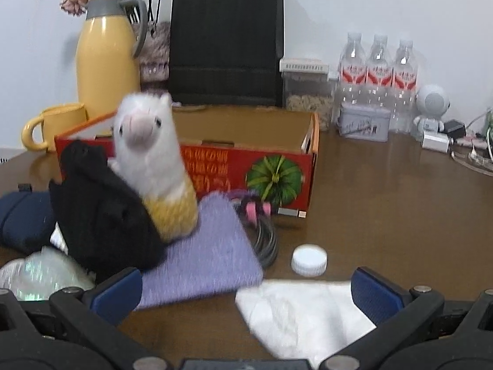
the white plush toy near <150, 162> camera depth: 23 centimetres
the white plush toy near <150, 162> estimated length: 12 centimetres
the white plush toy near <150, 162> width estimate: 5 centimetres
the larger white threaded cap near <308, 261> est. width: 3 centimetres
